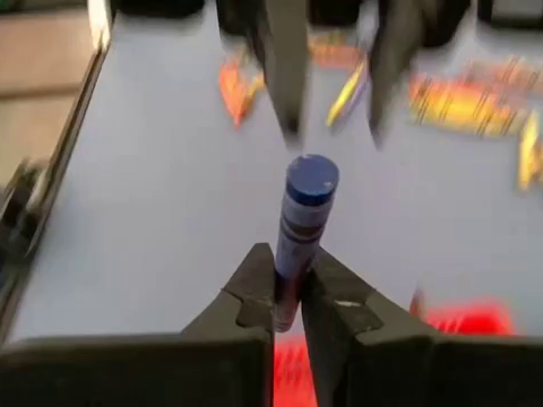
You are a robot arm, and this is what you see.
From the hand camera, give the blue crayon at (298, 231)'s vertical offset from the gripper centerline.
Answer:
Up: 2.5cm.
